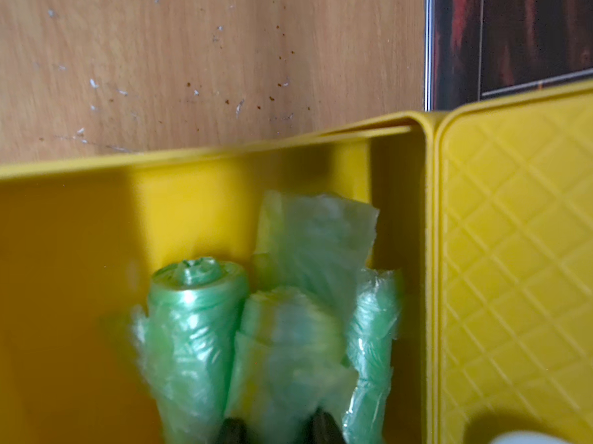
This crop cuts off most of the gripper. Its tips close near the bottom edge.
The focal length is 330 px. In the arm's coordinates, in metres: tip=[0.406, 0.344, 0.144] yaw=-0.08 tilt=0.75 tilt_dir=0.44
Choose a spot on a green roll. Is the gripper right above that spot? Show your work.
Green roll: pixel (281, 341)
Spot straight below the gripper: (270, 433)
Gap right in the image ≈ 0.002 m
Gap up in the image ≈ 0.026 m
Image right, in the arm's axes = (cos(yaw), sin(yaw)) = (cos(-0.08), sin(-0.08)) = (0.997, -0.080)
Image up, in the arm's axes = (-sin(yaw), cos(yaw)) = (0.080, 0.997)
Move = gap right × image right + gap up × image up = 0.002 × (0.997, -0.080) + 0.026 × (0.080, 0.997) = (0.004, 0.026) m
Goal = tip + move = (0.406, 0.344) + (0.004, 0.026) = (0.410, 0.370) m
Distance to move = √(0.004² + 0.026²) = 0.026 m
Lined up (within 0.02 m)? 0.026 ≥ 0.02, so no
